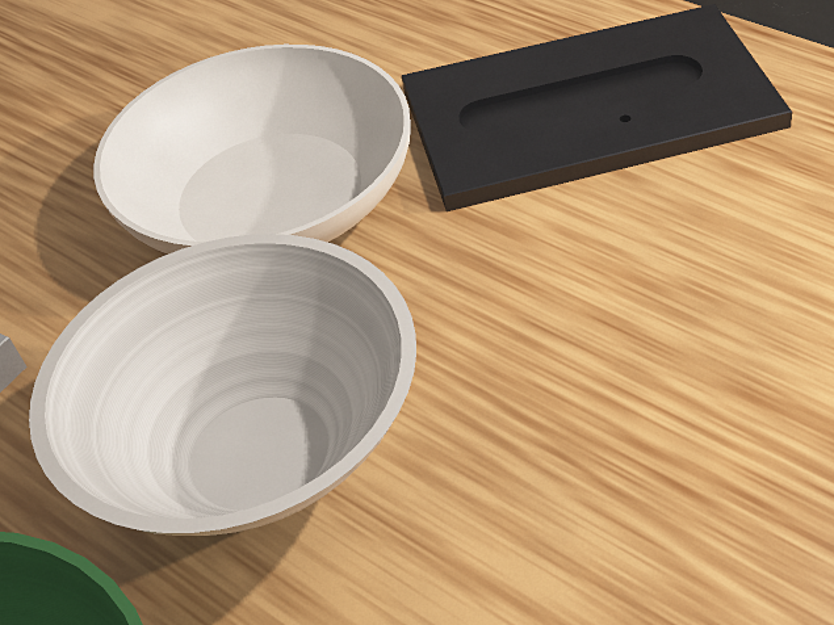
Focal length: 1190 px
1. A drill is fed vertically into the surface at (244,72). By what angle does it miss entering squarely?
about 66°
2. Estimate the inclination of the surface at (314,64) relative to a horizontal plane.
about 70°
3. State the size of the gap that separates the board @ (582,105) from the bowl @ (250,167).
about 13 millimetres
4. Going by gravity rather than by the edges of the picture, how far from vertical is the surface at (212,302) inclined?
about 35°
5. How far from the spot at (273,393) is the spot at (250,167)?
about 126 millimetres
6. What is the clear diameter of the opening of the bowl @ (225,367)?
about 106 millimetres
